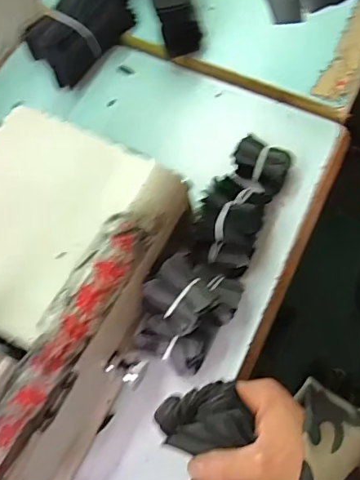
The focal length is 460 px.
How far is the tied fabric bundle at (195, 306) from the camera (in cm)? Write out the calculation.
Edge pixels: (205, 265), (154, 358)
Actual span: about 12.3 cm
Apparent span = sqrt((205 - 154)^2 + (358 - 265)^2) = 106 px
Depth = focal length * actual span / apparent span = 460 * 12.3 / 106 = 53.4 cm
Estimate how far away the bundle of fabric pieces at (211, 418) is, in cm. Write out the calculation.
Edge pixels: (163, 443), (252, 413)
Actual span: about 6.5 cm
Apparent span = sqrt((252 - 163)^2 + (443 - 413)^2) = 94 px
Depth = focal length * actual span / apparent span = 460 * 6.5 / 94 = 31.8 cm
